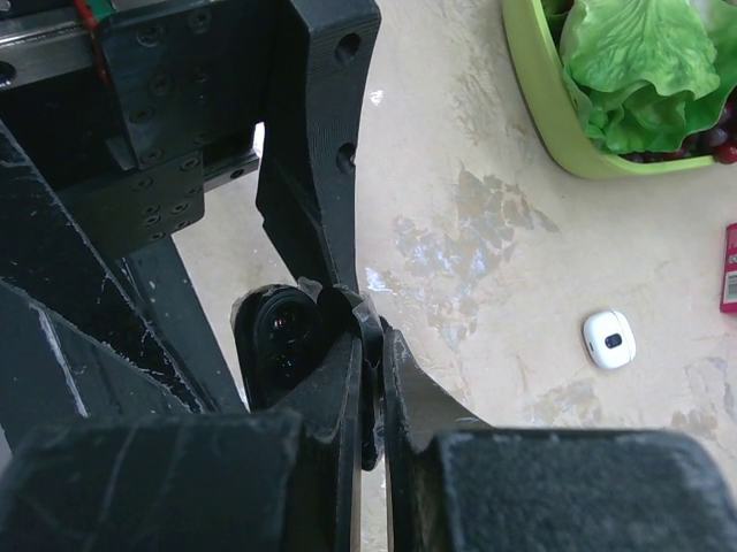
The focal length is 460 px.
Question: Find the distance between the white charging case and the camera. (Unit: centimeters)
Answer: 42.4 centimeters

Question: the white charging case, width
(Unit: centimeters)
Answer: 4.6 centimeters

